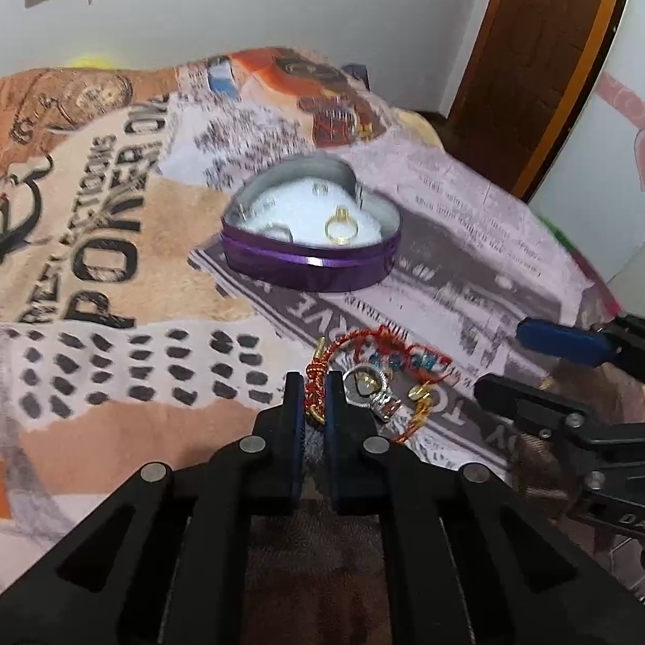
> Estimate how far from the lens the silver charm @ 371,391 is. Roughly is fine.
6 in.
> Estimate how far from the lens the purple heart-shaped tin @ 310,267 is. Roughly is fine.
6 in.
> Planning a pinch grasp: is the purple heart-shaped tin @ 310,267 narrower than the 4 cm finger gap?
No.
